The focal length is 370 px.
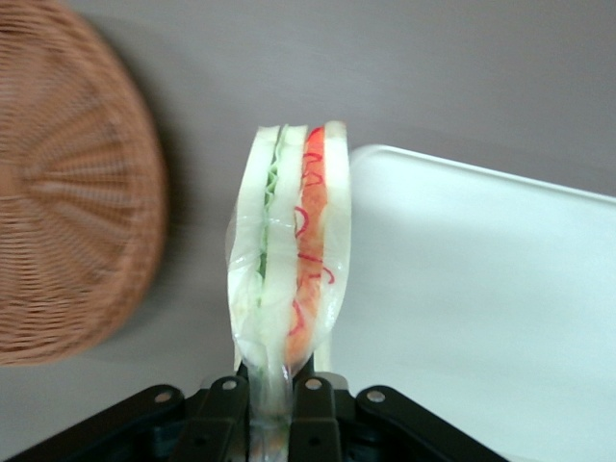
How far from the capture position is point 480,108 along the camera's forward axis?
11.06 inches

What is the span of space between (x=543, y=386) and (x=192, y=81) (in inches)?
15.48

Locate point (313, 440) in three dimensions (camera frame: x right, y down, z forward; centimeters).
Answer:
(0.1, 4.7, 8.5)

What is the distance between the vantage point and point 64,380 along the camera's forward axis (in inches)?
14.38

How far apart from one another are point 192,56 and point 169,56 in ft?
0.06

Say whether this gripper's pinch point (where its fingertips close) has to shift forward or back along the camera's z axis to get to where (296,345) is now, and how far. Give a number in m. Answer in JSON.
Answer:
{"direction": "back", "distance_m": 0.035}

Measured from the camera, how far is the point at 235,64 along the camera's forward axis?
286 mm

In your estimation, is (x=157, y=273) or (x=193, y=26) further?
(x=157, y=273)

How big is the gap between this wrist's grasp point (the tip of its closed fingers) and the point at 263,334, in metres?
0.04

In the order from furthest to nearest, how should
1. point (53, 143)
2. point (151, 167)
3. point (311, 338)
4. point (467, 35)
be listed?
point (53, 143) → point (467, 35) → point (151, 167) → point (311, 338)

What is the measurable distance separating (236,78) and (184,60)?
1.68 inches

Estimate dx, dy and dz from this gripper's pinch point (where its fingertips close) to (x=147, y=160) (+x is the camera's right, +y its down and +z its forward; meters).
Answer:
(-0.097, -0.103, 0.085)

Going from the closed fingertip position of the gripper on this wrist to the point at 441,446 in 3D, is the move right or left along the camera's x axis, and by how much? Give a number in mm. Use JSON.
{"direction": "right", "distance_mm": 43}

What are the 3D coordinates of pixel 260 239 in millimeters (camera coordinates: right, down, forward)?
(-20, 1, 152)

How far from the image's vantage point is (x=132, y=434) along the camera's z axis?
95 millimetres

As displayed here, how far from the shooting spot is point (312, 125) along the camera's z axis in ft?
0.96

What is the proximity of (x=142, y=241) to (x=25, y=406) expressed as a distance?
0.865 feet

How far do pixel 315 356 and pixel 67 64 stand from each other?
0.958 feet

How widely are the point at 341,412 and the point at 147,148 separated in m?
0.21

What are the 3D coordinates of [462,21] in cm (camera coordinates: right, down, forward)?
(11.0, -15.5, 26.9)

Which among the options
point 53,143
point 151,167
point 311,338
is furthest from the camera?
point 53,143

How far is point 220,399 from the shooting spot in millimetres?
109

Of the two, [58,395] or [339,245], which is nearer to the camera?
[339,245]

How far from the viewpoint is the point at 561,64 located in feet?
0.89

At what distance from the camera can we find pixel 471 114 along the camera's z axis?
0.28 meters

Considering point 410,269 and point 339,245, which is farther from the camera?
point 410,269

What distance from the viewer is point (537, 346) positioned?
1.046ft
